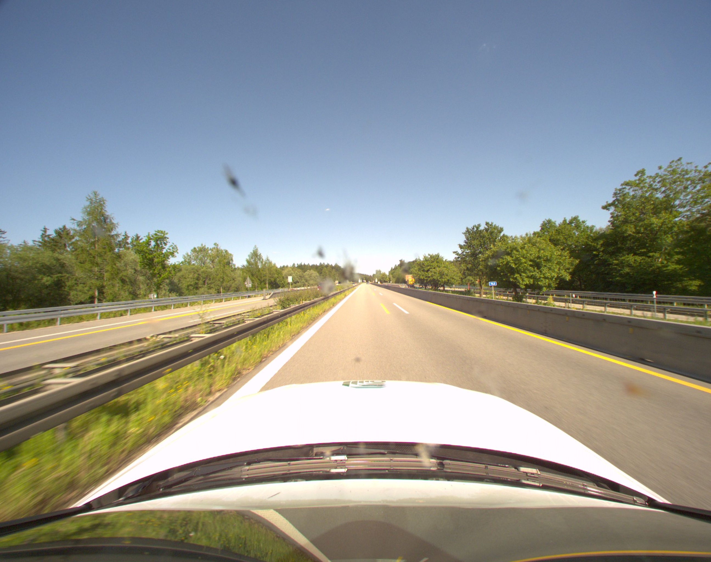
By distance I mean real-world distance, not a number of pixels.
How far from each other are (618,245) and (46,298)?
66055mm

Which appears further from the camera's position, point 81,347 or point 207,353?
point 81,347

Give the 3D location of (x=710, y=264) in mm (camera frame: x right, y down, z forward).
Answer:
(30265, -1314, 23001)

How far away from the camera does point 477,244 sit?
26.9m

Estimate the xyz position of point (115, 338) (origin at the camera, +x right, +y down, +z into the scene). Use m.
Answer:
(-8.73, 2.07, 9.47)

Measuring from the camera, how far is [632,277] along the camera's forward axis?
30.7 meters

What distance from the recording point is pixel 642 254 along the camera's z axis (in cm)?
2979

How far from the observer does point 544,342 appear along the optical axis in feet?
20.4

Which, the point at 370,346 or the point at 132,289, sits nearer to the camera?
the point at 370,346

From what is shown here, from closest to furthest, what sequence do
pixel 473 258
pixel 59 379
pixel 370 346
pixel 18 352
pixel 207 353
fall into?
pixel 59 379
pixel 207 353
pixel 370 346
pixel 18 352
pixel 473 258

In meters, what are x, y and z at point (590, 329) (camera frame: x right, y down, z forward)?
(5.05, 1.09, 5.84)

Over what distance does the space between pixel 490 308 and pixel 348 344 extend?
660 centimetres

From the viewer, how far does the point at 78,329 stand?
12071mm

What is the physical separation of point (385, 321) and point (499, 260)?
13817 mm

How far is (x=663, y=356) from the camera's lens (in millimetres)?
4433

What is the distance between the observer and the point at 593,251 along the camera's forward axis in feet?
107

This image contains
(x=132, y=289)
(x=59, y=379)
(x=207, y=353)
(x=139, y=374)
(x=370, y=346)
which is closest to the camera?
(x=59, y=379)

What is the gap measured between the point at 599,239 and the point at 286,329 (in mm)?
39701

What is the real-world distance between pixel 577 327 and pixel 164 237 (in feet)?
111

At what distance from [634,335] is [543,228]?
162ft

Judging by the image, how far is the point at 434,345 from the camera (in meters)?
6.19

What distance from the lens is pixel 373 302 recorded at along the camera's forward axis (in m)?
19.1

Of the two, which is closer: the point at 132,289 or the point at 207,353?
the point at 207,353
